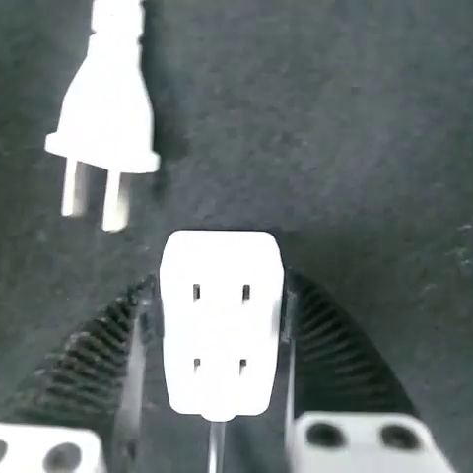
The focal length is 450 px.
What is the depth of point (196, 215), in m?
0.117
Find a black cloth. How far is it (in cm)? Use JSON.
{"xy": [364, 130], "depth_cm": 10.7}
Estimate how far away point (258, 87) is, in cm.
10.4
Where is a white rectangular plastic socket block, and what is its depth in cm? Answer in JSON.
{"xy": [221, 278], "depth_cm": 11.6}
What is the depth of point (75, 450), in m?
0.075
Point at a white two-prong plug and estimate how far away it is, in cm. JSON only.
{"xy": [104, 125], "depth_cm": 9.7}
